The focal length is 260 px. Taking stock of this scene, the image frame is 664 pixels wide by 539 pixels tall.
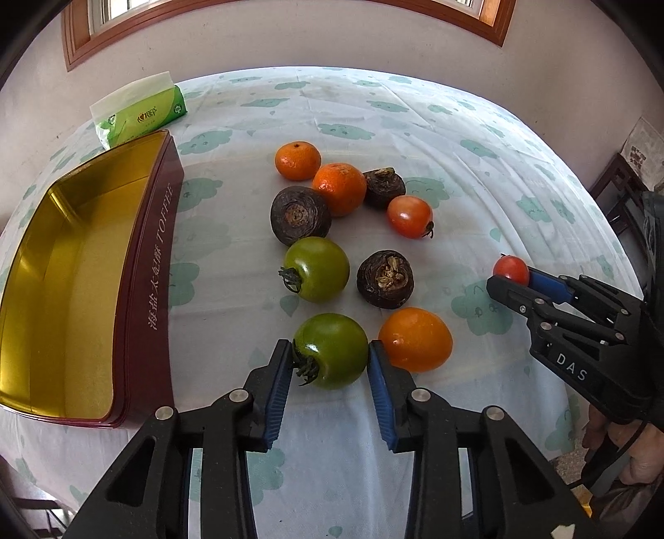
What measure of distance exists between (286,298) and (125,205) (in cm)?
19.6

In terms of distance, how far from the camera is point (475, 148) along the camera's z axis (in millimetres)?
288

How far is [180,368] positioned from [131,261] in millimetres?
66

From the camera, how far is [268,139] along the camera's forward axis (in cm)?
24.1

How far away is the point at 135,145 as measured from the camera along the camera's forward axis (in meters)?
0.16

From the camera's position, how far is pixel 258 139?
23.9cm

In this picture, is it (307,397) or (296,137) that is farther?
(296,137)

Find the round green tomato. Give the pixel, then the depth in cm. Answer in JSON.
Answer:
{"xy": [332, 350], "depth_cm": 10.8}

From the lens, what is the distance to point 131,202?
18.3 cm

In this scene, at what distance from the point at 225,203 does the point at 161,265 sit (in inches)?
2.98

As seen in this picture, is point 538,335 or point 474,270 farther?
point 474,270

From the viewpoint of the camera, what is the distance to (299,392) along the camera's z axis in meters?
0.12

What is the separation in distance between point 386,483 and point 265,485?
0.206ft

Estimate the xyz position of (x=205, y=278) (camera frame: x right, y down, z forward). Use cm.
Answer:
(-8.2, -0.2, 15.4)

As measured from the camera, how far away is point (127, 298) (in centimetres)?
9.2

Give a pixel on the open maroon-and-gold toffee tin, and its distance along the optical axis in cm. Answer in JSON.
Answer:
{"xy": [158, 265], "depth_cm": 13.5}

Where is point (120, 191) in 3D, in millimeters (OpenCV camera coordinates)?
(-221, -95, 190)

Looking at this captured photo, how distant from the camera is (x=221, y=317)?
14.2 cm

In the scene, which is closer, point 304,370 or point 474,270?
point 304,370
